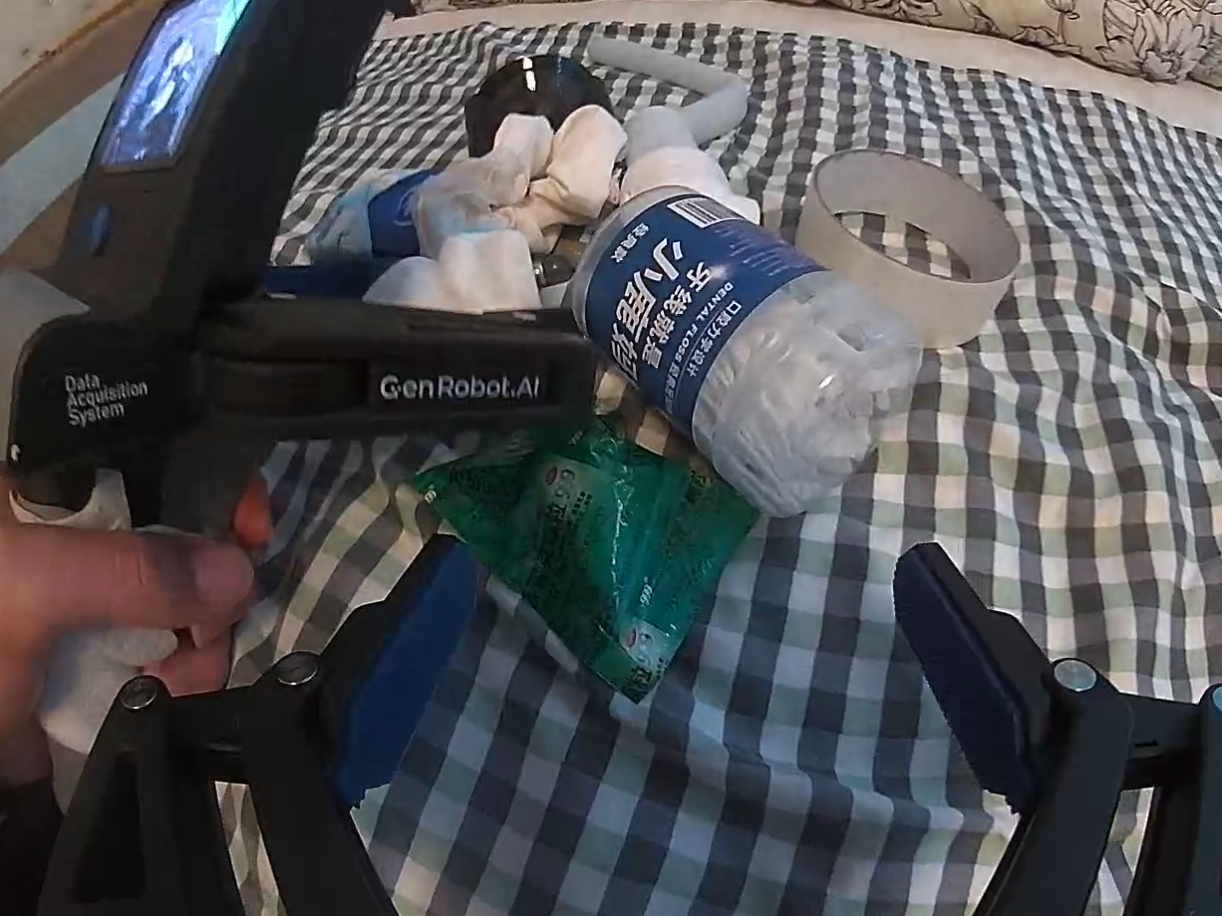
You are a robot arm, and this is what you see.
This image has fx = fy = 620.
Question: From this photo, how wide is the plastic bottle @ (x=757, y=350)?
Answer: About 5.4 centimeters.

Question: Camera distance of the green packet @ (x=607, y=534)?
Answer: About 13.8 centimeters.

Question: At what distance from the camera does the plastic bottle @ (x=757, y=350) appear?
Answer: About 14.1 centimeters.

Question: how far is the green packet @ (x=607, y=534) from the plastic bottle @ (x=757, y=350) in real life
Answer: About 5.5 centimeters.

